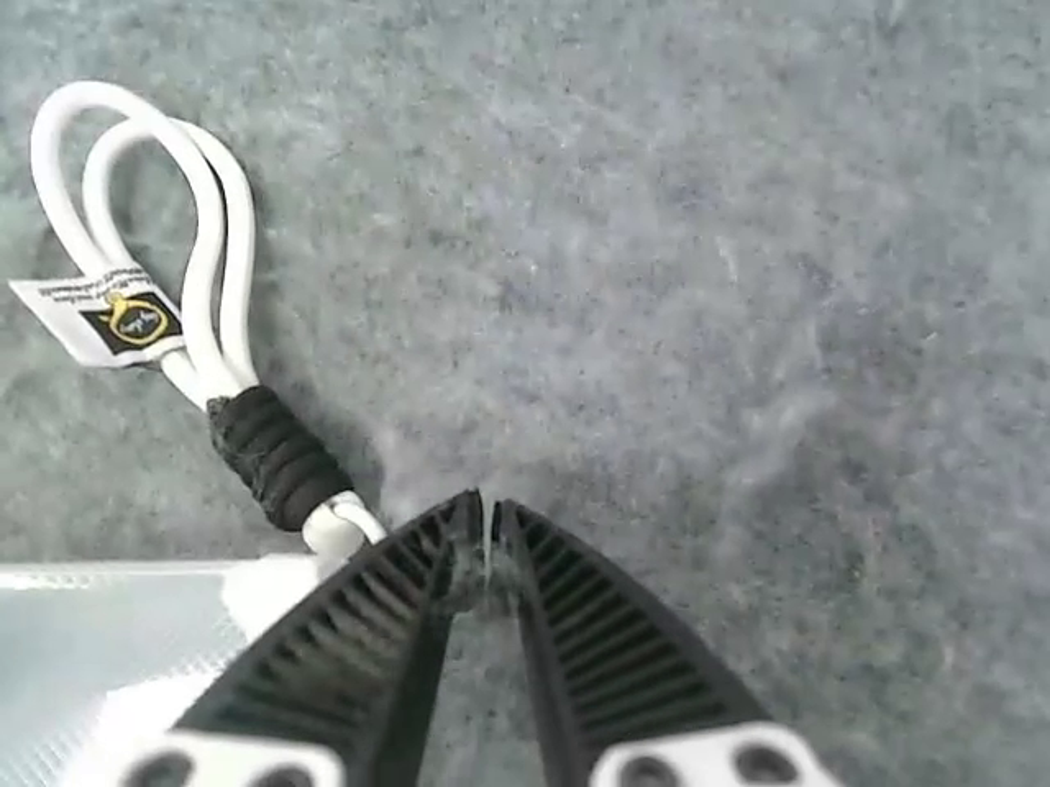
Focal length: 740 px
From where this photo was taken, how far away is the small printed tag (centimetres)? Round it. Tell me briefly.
The small printed tag sits about 17 centimeters away.
